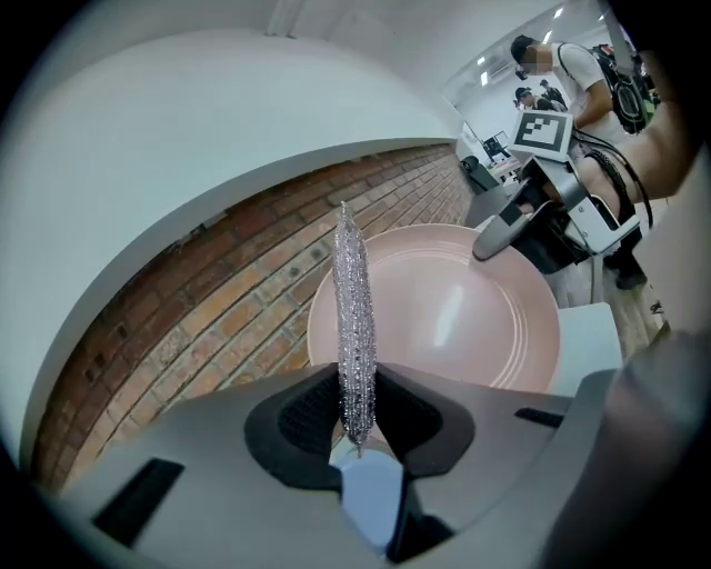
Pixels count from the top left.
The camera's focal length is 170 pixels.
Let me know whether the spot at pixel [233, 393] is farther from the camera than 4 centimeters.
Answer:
Yes
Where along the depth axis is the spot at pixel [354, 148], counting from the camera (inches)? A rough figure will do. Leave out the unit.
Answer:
20
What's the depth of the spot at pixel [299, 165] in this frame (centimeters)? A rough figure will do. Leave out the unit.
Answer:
40
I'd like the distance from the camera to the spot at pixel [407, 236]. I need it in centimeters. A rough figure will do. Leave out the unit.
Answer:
23
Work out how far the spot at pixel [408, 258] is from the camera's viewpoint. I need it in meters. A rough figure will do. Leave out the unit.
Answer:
0.22
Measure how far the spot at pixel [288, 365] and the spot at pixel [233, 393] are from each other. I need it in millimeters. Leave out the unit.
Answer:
381
